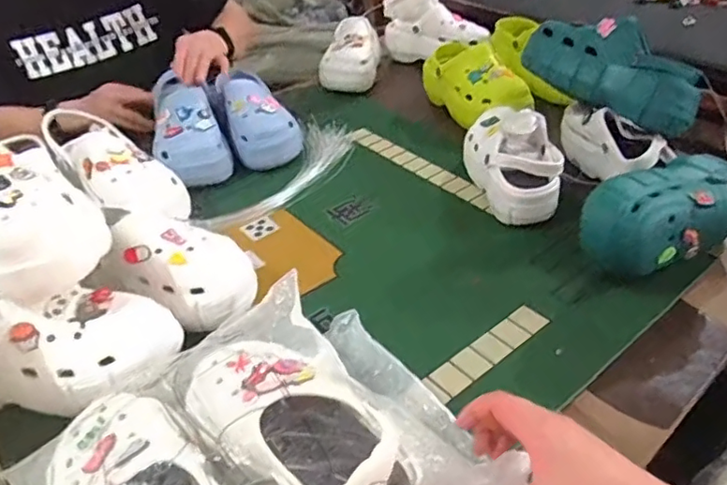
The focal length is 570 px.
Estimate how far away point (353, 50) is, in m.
1.151
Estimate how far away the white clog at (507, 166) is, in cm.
82.5
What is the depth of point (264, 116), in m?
0.925
